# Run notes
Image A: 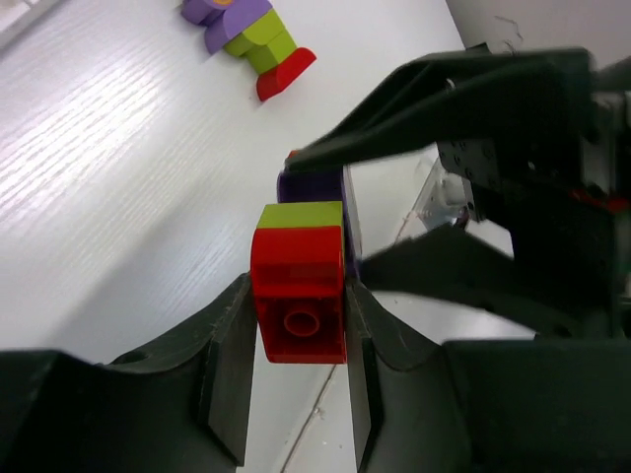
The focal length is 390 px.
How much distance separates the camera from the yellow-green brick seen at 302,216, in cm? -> 14.7 cm from the camera.
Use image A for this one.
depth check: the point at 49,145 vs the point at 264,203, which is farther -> That's the point at 264,203.
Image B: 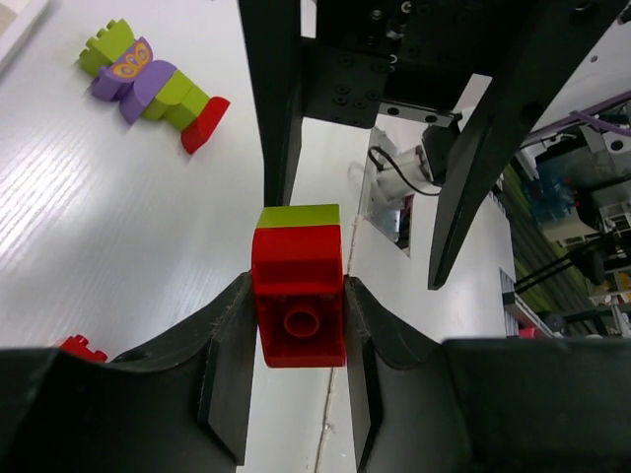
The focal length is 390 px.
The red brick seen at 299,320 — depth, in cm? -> 14.2 cm or so.
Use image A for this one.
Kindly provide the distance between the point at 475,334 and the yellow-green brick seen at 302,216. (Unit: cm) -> About 57.9 cm apart.
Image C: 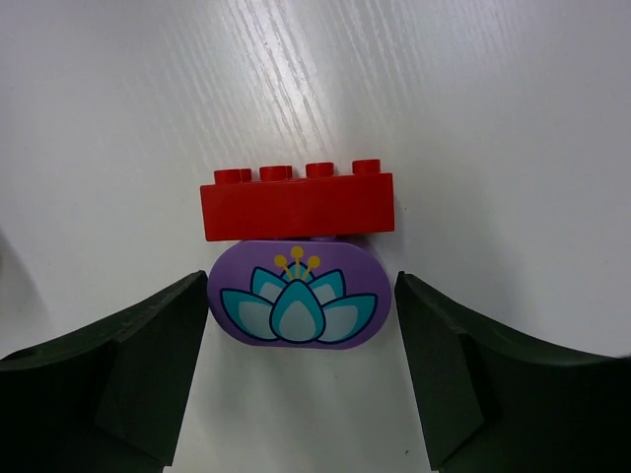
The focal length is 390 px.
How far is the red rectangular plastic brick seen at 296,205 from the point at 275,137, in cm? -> approx 4.0 cm
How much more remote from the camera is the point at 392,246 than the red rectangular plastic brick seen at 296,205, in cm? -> Just about 2.9 cm.
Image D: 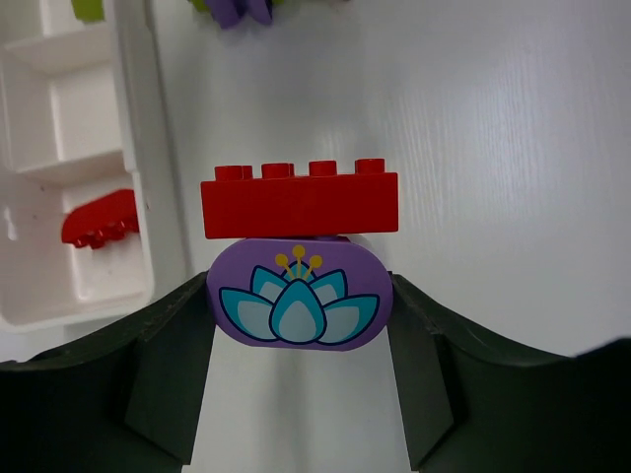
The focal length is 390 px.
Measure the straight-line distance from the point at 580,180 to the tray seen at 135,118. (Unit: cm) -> Approximately 28.3 cm.
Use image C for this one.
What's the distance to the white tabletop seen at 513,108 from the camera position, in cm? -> About 14.3 cm.
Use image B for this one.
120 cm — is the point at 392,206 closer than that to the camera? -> Yes
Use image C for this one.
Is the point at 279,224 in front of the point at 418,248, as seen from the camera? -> Yes
